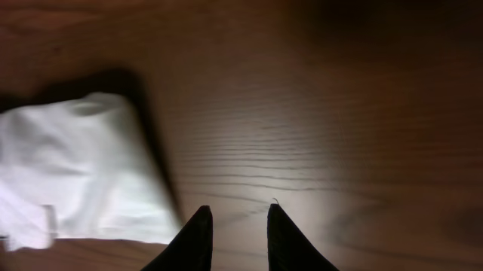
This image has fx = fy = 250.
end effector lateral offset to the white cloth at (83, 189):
Left: 5.4 in
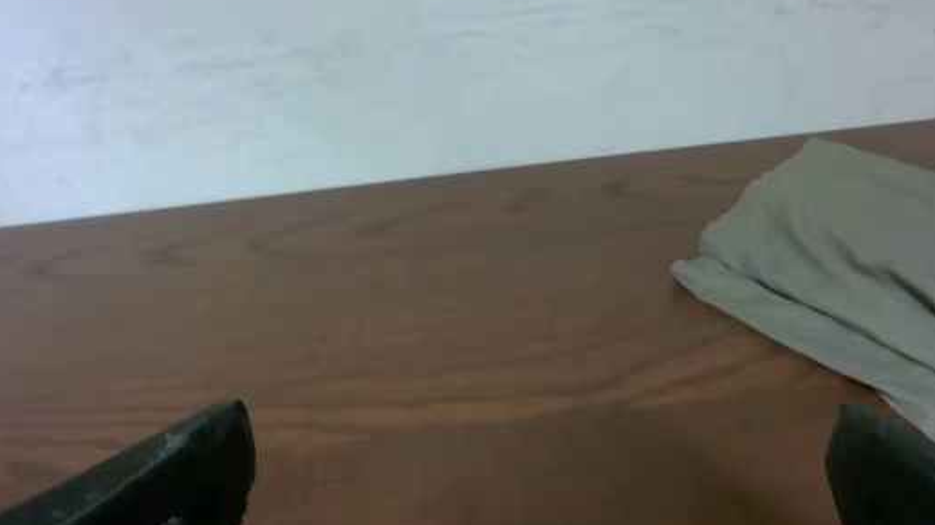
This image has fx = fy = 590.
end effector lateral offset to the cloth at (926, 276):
Right: 9.6 in
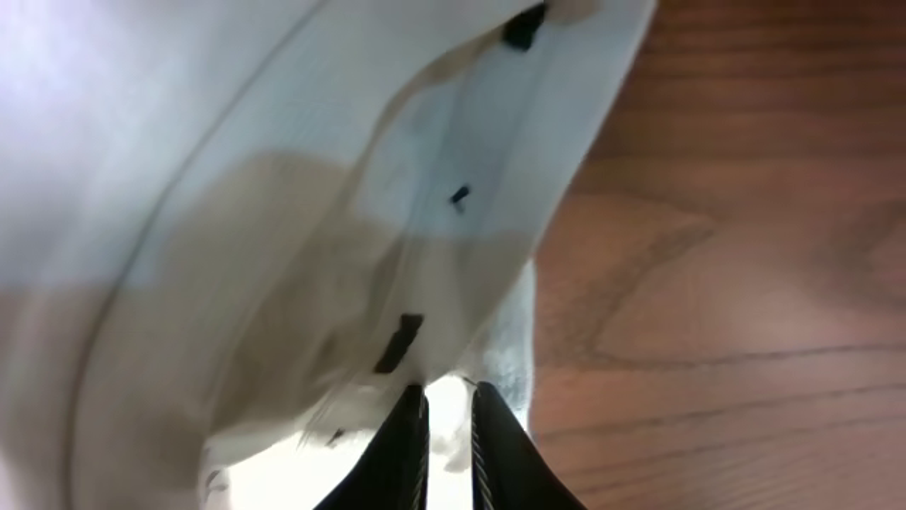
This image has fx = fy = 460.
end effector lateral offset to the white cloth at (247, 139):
Left: 1.5 in
